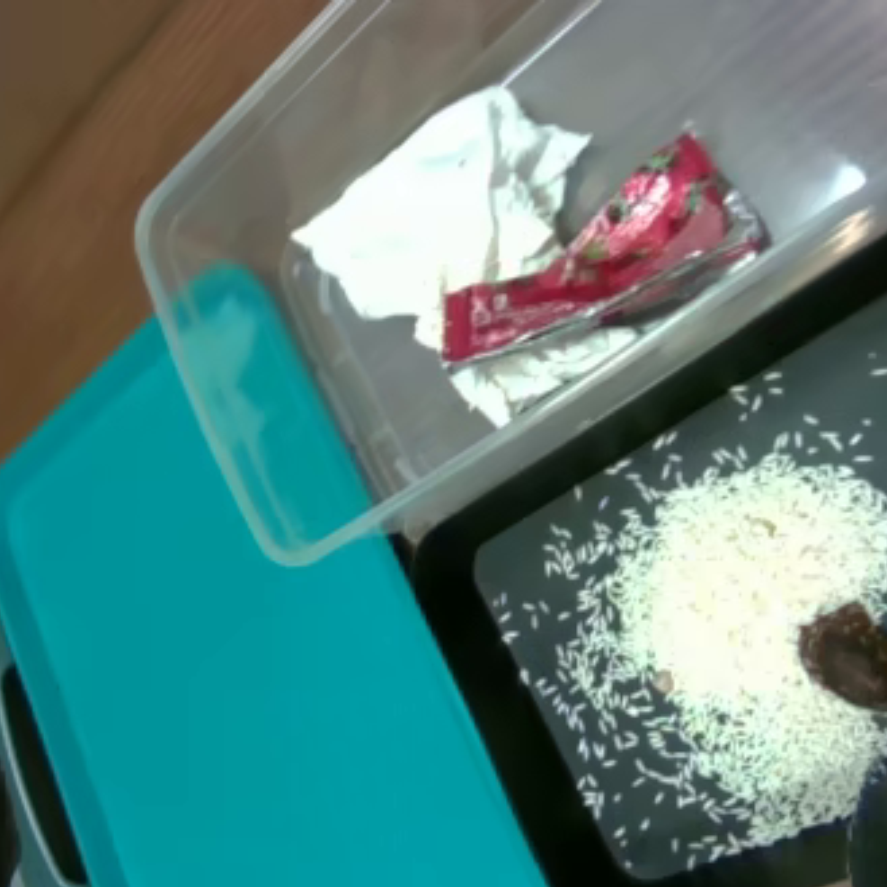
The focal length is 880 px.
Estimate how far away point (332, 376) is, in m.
0.46
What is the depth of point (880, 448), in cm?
32.7
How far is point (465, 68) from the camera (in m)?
0.41
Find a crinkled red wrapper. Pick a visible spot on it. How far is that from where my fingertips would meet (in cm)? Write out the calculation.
Where the fingertips would meet: at (427, 803), depth ~ 9.5 cm
Crinkled red wrapper: at (680, 227), depth ~ 34.8 cm
Forward = object depth - fingertip depth = 34.8 - 9.5 = 25.3 cm
Right of the fingertips ~ 10.0 cm
Down from the fingertips ~ -13.6 cm
Distance = sqrt(forward**2 + right**2 + down**2) = sqrt(25.3**2 + 10.0**2 + (-13.6)**2) = 30.4 cm
